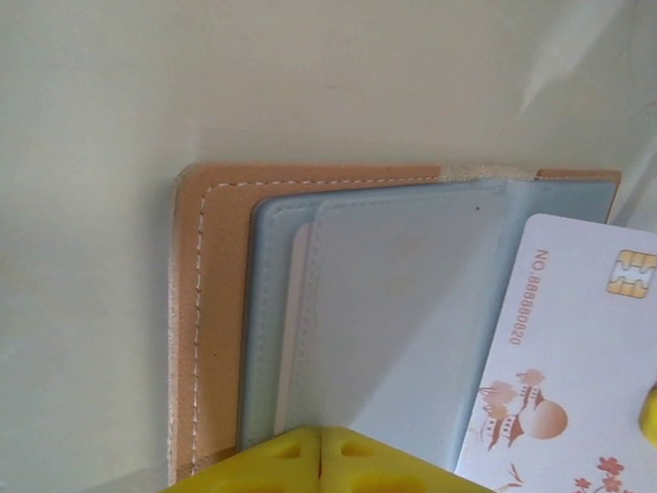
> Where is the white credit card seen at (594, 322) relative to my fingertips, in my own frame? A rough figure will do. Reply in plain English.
The three-part move needed to put the fingertips on the white credit card is 7 cm right, 1 cm up and 3 cm forward.
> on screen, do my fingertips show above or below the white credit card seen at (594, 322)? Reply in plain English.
In the shot, the fingertips are below the white credit card seen at (594, 322).
